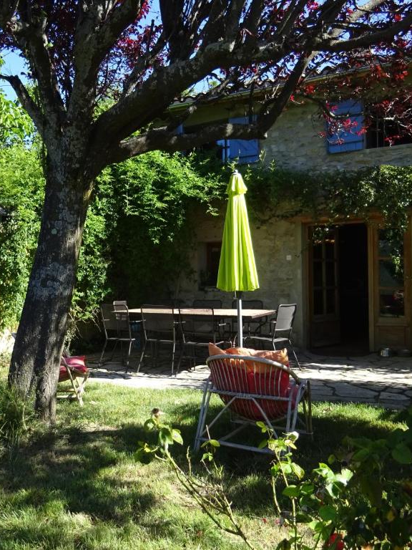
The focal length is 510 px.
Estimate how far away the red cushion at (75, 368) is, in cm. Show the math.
Endpoints: (59, 368), (88, 368)
True size ≈ 31.2 cm
Apparent size = 88 - 59 = 29 px
Distance = focal length × true size / apparent size = 510 × 31.2 / 29 = 548.7 cm
